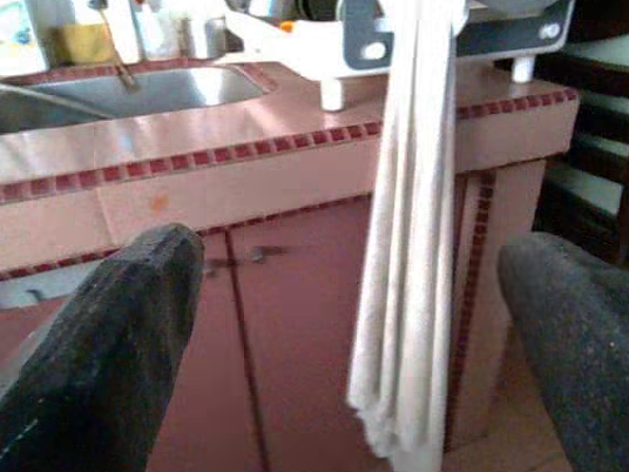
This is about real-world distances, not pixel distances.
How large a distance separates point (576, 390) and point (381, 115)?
18.23 inches

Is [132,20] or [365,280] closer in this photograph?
[365,280]

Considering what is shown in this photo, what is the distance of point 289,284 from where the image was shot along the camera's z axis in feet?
1.988

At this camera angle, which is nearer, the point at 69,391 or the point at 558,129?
the point at 69,391

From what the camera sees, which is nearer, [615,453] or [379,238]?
[615,453]

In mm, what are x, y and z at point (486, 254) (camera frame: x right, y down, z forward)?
(260, 27, 712)

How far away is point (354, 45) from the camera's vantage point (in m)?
0.463

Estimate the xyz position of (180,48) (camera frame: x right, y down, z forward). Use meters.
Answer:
(-0.251, -0.350, 0.864)

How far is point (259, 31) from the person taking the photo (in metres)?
0.638

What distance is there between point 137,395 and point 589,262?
0.075m

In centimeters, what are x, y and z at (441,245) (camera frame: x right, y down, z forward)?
(13.8, 1.0, 51.4)

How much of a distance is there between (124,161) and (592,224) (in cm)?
83.0

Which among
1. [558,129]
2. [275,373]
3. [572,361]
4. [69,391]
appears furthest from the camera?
[275,373]

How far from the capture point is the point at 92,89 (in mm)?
814

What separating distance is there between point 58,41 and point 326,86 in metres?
0.592

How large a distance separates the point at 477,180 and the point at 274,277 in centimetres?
30.1

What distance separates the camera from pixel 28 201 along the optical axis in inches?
15.46

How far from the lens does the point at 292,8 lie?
0.721 m

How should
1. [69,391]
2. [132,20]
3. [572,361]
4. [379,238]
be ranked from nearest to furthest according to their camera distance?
[69,391]
[572,361]
[379,238]
[132,20]

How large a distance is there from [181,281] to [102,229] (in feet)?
1.253

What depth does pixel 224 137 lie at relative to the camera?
18.61 inches

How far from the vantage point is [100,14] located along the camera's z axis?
0.802m

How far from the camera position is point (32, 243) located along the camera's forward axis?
411 mm
